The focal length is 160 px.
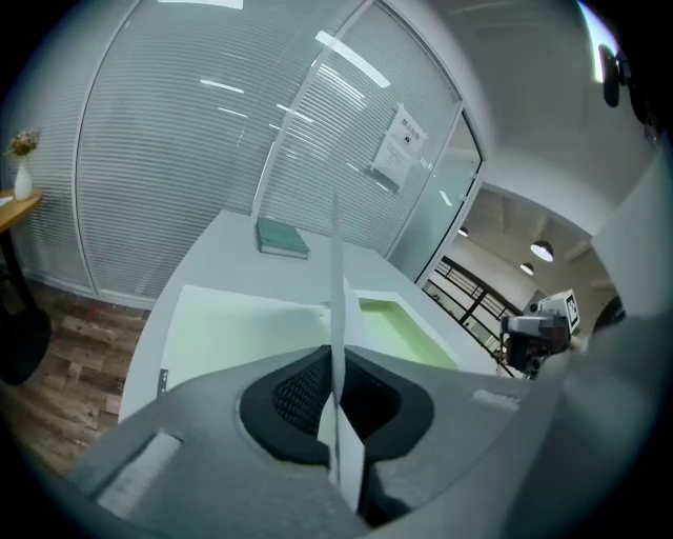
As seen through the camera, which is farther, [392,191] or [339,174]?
[392,191]

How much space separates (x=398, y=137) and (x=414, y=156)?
21.1 cm

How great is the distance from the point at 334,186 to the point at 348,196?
111 millimetres

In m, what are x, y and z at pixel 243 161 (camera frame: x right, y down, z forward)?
(-0.424, -0.493, 0.595)

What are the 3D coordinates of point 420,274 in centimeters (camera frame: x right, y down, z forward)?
(114.5, 8.8, 198.4)

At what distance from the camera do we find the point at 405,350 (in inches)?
13.38

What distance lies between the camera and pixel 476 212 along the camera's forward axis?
394.1 cm

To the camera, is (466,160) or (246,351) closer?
(246,351)

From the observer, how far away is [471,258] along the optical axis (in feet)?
15.774

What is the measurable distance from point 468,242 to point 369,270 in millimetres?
6422

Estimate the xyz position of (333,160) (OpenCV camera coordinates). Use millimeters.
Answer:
(-6, -581, 764)

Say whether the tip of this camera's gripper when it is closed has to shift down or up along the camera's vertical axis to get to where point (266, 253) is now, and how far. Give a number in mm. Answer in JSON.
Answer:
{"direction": "up", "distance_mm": 100}

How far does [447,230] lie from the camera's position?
1.740m

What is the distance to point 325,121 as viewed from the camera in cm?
62.9

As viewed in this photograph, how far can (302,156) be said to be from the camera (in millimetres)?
690

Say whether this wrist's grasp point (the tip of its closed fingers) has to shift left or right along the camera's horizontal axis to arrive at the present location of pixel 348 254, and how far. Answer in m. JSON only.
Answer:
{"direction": "right", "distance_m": 0.063}

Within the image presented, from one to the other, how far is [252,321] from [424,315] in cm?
58.3

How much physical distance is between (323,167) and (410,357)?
2.949ft

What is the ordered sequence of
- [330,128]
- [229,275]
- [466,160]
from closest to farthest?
[229,275]
[330,128]
[466,160]

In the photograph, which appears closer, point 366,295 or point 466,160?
point 366,295

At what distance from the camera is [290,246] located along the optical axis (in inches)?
20.37

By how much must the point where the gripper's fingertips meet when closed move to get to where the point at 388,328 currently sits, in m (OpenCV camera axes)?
(0.132, 0.107, 0.278)

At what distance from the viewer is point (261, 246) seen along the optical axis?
464 mm

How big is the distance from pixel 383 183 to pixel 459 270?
5.616ft

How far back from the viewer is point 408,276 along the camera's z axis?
6.802ft

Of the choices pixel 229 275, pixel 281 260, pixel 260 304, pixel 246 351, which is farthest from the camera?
pixel 281 260

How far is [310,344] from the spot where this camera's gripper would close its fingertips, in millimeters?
176
